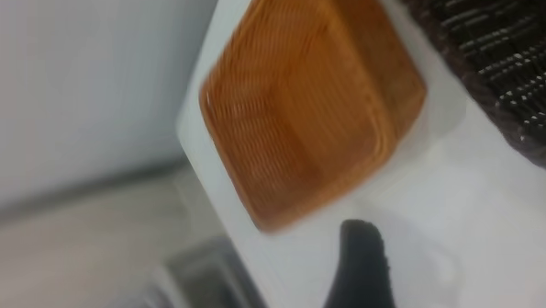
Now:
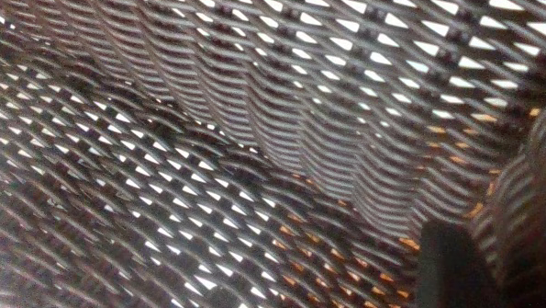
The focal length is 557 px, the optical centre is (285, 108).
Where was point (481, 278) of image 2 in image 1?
on the gripper
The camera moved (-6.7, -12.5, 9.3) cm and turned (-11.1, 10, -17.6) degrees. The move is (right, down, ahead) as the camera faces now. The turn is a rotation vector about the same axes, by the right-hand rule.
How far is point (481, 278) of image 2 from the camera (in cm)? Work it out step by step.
Same point in image 1: it moves with the camera, so can't triangulate
Depth by eye ≈ 9.8 cm
